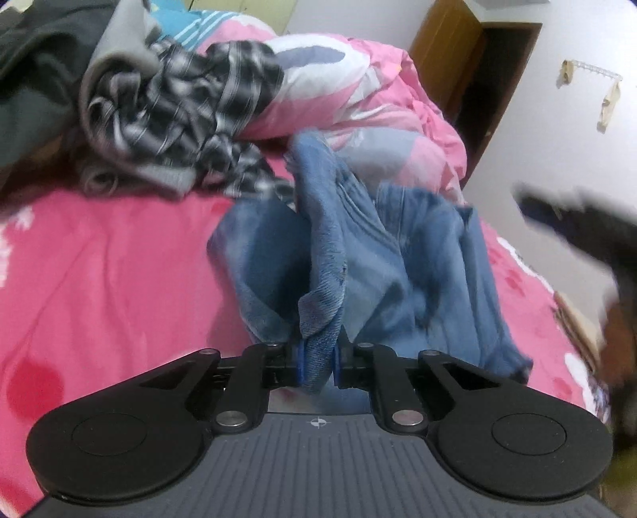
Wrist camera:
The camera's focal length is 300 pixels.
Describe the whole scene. A black gripper is at work over a bed in a room with pale walls. Clothes and bedding are heaped towards the back of the bed, and a doorway with a brown door stands beyond it. Another dark device is blurred at the right edge.
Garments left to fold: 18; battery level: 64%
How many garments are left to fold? There are 18 garments left to fold.
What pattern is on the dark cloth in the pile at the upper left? It has a black, grey and white plaid check pattern.
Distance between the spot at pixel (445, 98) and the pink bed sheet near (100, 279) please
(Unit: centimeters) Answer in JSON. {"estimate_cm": 291.7}
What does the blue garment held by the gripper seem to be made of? Denim fabric
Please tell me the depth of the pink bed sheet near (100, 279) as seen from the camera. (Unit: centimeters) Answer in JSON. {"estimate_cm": 19.2}
